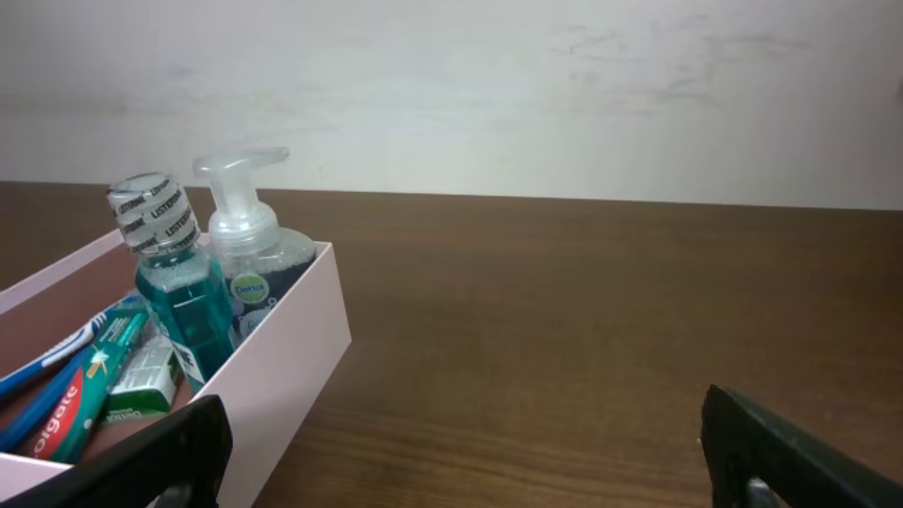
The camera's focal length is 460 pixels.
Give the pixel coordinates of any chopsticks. I don't see any chopsticks in this image.
How far to go forward till I'm level with the container at <305, 346> (cm)? around 18.1 centimetres
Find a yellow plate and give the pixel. There isn't a yellow plate in this view.
Do I correct left or right to get aligned with the mouthwash bottle at <184, 305>? left
